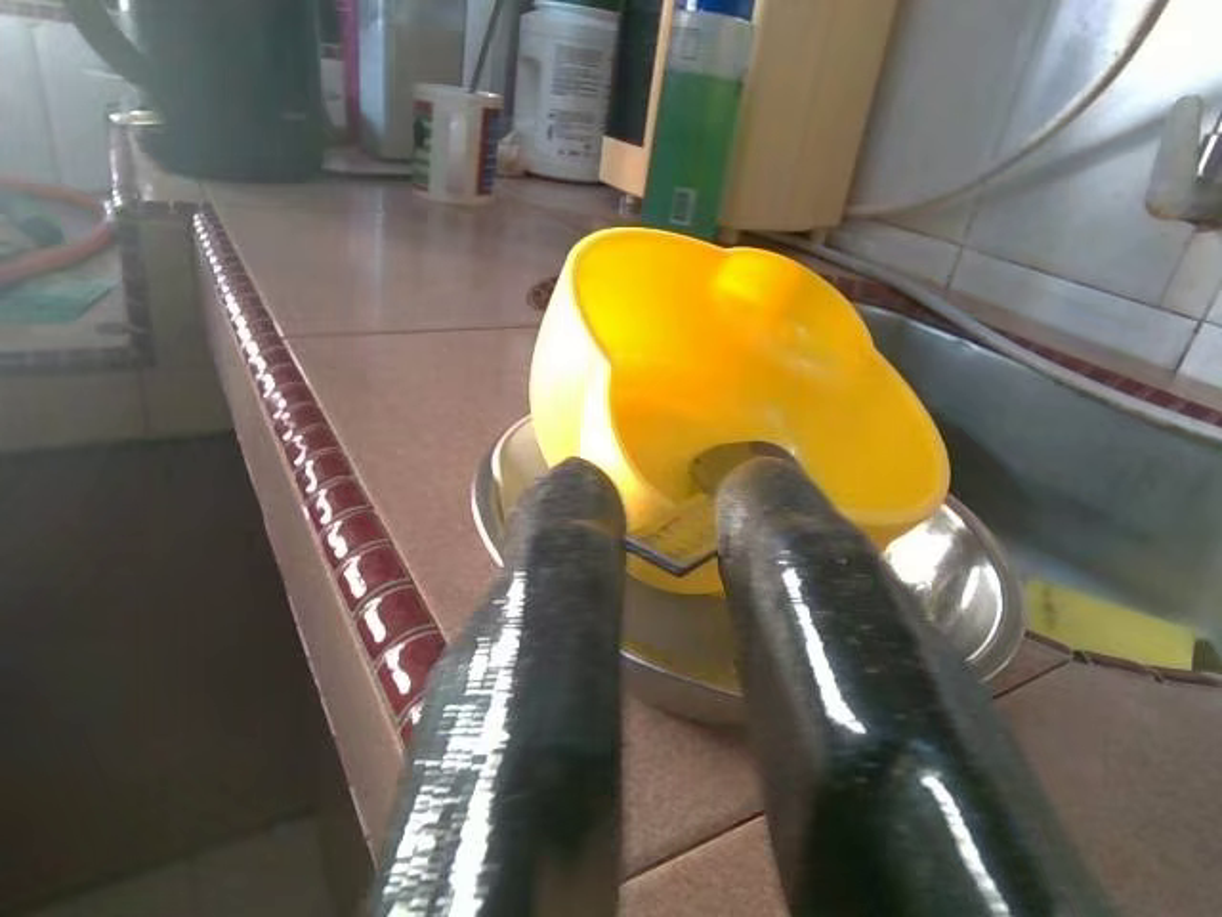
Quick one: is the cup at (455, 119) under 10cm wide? yep
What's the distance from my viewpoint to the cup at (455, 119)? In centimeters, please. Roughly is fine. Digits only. 65
